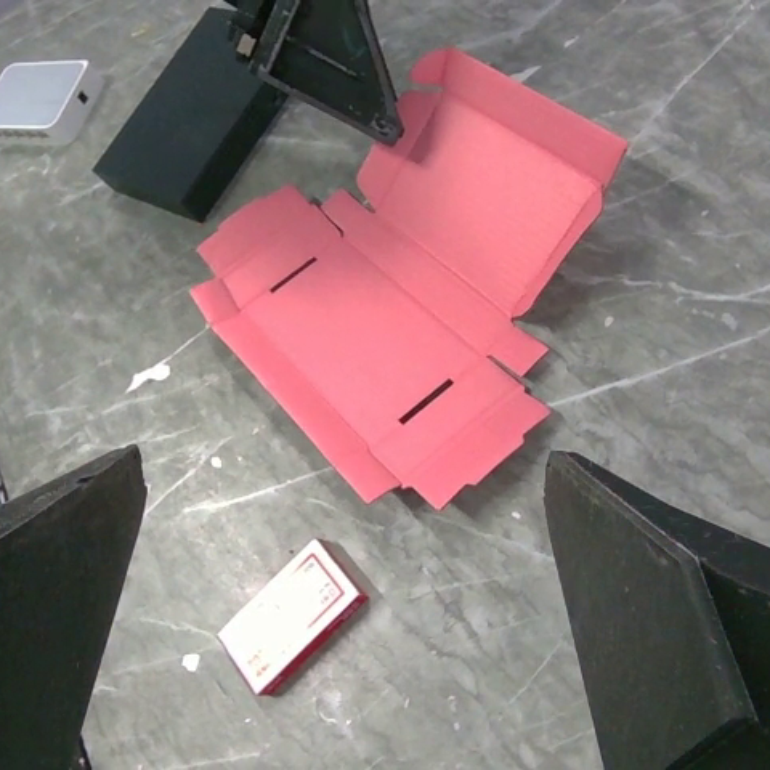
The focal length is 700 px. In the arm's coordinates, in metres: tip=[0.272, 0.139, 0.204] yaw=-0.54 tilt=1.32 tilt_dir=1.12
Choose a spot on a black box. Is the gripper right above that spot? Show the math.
Black box: at (175, 156)
Where the gripper would land: (505, 596)
Offset right in the image ≈ -0.197 m
Offset up in the image ≈ 0.296 m
Image right, in the arm's axes = (cos(yaw), sin(yaw)) = (cos(-0.54), sin(-0.54)) = (0.858, -0.514)
Image up, in the arm's axes = (-sin(yaw), cos(yaw)) = (0.514, 0.858)
Move = offset right × image right + offset up × image up = -0.197 × (0.858, -0.514) + 0.296 × (0.514, 0.858) = (-0.017, 0.355) m
Goal = tip + move = (0.272, 0.139) + (-0.017, 0.355) = (0.255, 0.494) m
Length of the move = √((-0.017)² + 0.355²) = 0.355 m
Lined up (within 0.02 m)? 0.355 ≥ 0.02, so no
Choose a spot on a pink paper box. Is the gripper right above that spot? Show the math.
Pink paper box: at (364, 300)
Where the gripper would land: (505, 596)
Offset right in the image ≈ -0.066 m
Offset up in the image ≈ 0.164 m
Image right, in the arm's axes = (cos(yaw), sin(yaw)) = (cos(-0.54), sin(-0.54)) = (0.858, -0.514)
Image up, in the arm's axes = (-sin(yaw), cos(yaw)) = (0.514, 0.858)
Move = offset right × image right + offset up × image up = -0.066 × (0.858, -0.514) + 0.164 × (0.514, 0.858) = (0.028, 0.175) m
Goal = tip + move = (0.272, 0.139) + (0.028, 0.175) = (0.300, 0.314) m
Length of the move = √(0.028² + 0.175²) = 0.177 m
Lined up (within 0.02 m)? 0.177 ≥ 0.02, so no
